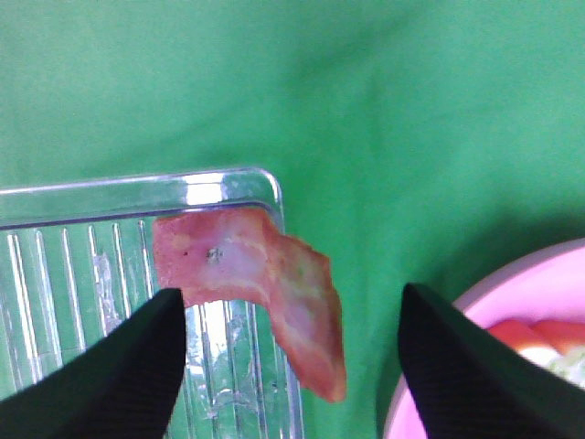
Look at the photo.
Report the depth value at the tray @ (x=56, y=274). 20.0 centimeters
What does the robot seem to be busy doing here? moving a bacon-like strip
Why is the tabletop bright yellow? The tabletop is actually green, not yellow.
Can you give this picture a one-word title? Bacon
distance camera the spot at (x=501, y=43) 19.9 centimeters
